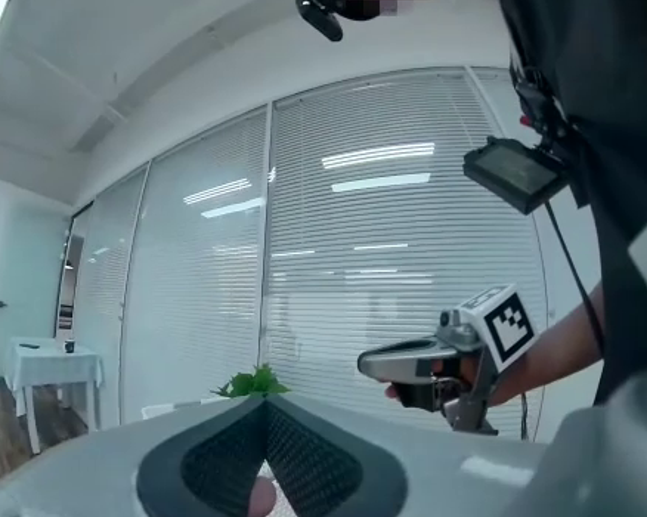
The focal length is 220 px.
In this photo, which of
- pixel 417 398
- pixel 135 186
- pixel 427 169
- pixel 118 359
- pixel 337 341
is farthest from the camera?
pixel 135 186

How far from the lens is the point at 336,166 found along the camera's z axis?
1011mm

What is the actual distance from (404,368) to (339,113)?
1.241 meters

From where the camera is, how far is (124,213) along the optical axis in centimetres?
140.3

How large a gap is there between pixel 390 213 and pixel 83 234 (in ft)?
10.929

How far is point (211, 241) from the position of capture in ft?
3.475

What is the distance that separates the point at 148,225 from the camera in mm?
1257

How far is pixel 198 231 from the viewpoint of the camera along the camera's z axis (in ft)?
3.631

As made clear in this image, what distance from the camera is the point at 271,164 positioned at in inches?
43.20

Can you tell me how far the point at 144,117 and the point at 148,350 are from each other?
2445 millimetres

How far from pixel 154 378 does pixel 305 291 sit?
104.7 cm

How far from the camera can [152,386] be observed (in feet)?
3.034

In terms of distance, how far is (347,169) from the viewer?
3.264ft

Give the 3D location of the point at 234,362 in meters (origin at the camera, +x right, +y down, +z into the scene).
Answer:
(-0.380, 0.459, 0.855)

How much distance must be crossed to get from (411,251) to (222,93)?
169.8 centimetres

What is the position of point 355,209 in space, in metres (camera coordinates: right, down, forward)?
(0.132, -0.203, 0.937)

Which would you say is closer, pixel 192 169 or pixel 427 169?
pixel 427 169

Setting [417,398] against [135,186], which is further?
[135,186]

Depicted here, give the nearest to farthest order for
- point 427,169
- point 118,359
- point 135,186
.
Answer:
point 427,169
point 118,359
point 135,186

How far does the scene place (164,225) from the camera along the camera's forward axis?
47.43 inches

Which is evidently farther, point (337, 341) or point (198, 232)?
point (198, 232)

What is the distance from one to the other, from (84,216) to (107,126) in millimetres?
1358

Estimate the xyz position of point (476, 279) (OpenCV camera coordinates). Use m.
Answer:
(0.558, 0.064, 0.771)
